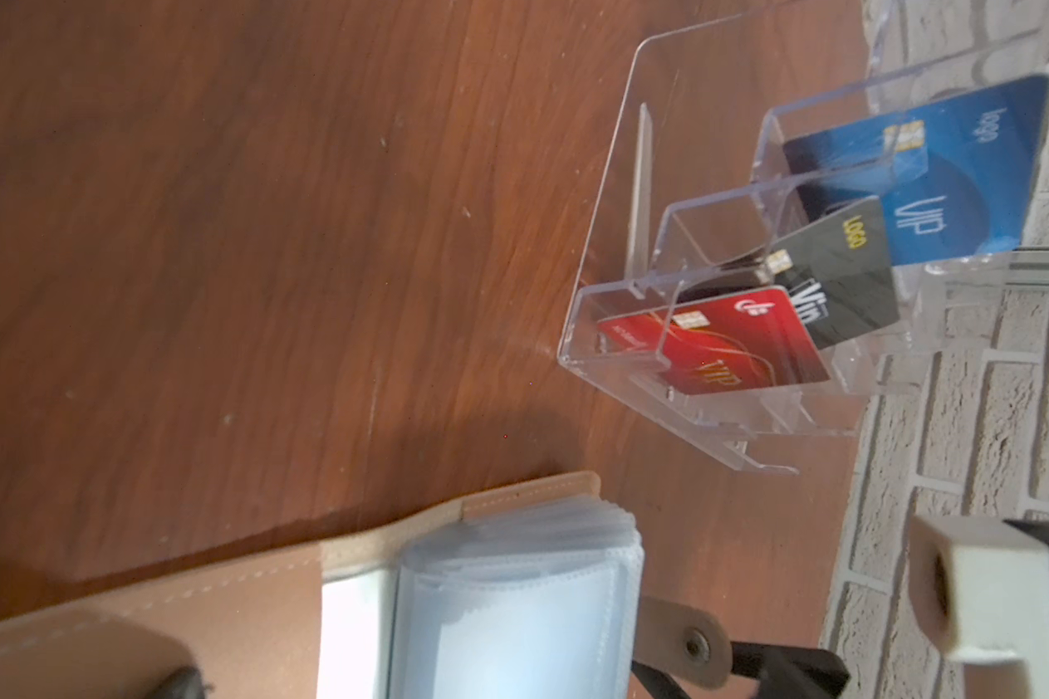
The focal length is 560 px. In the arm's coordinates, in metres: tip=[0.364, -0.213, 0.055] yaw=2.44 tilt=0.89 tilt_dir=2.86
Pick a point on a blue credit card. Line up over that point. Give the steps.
Blue credit card: at (954, 183)
Where the gripper would land: (350, 598)
Error right in the picture ≈ 0.135 m
Error up in the picture ≈ 0.087 m
Picture right, in the arm's axes = (cos(yaw), sin(yaw)) = (cos(2.44), sin(2.44)) = (-0.764, 0.645)
Picture up, in the arm's axes = (-sin(yaw), cos(yaw)) = (-0.645, -0.764)
Move = error right * picture right + error up * picture up = 0.135 * (-0.764, 0.645) + 0.087 * (-0.645, -0.764) = (-0.159, 0.021) m
Target = tip + move = (0.364, -0.213) + (-0.159, 0.021) = (0.205, -0.192) m
Length of the move = sqrt((-0.159)^2 + 0.021^2) = 0.160 m
Lined up already (within 0.02 m)? 0.160 >= 0.02, so no
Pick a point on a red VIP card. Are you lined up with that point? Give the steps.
Red VIP card: at (738, 342)
Where the gripper would land: (350, 598)
Error right in the picture ≈ 0.118 m
Error up in the picture ≈ 0.045 m
Picture right, in the arm's axes = (cos(yaw), sin(yaw)) = (cos(2.44), sin(2.44)) = (-0.764, 0.645)
Picture up, in the arm's axes = (-sin(yaw), cos(yaw)) = (-0.645, -0.764)
Move = error right * picture right + error up * picture up = 0.118 * (-0.764, 0.645) + 0.045 * (-0.645, -0.764) = (-0.119, 0.042) m
Target = tip + move = (0.364, -0.213) + (-0.119, 0.042) = (0.245, -0.171) m
Length of the move = sqrt((-0.119)^2 + 0.042^2) = 0.126 m
Lined up (within 0.02 m)? 0.126 >= 0.02, so no
